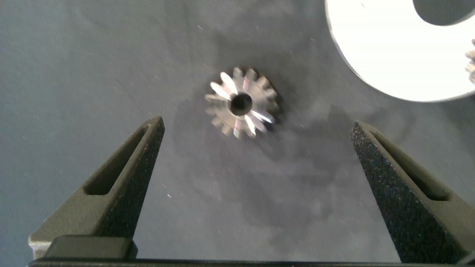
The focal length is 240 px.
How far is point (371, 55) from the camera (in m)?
0.151
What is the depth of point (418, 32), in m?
0.146
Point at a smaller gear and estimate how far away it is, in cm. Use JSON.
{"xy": [240, 103], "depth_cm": 15.3}
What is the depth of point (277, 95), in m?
0.169
